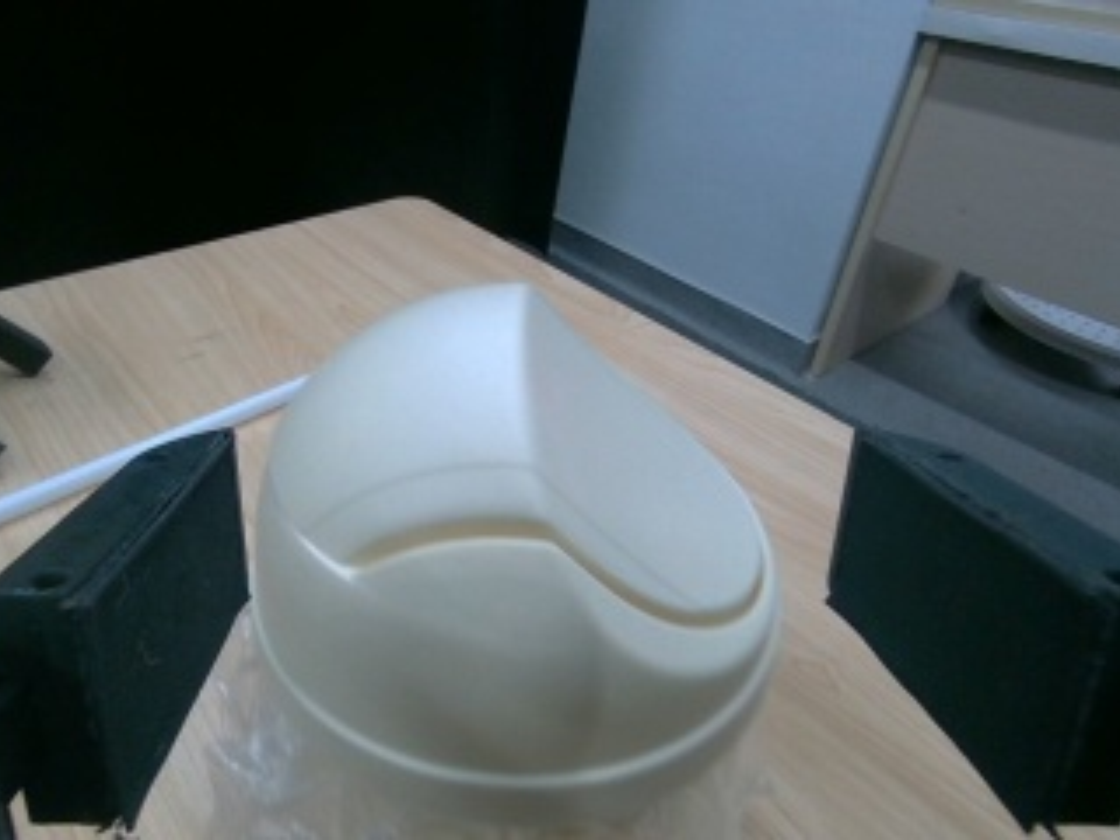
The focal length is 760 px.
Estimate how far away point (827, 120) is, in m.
1.388
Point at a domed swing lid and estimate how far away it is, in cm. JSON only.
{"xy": [516, 540], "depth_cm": 13.6}
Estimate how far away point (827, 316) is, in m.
1.535
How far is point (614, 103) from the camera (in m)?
1.746
